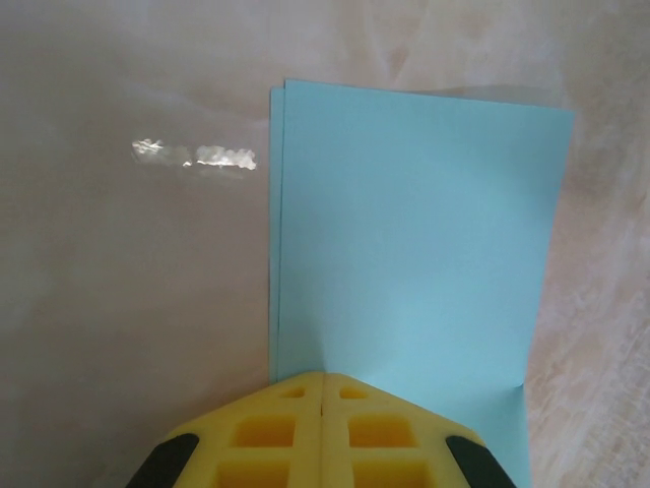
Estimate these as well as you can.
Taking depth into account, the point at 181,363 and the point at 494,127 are 4 in apart.
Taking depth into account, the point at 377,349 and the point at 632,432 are 13 in apart.
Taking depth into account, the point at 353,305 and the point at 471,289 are 2 in apart.
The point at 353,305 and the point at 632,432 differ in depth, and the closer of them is the point at 353,305.
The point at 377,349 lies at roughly 4 in from the camera.
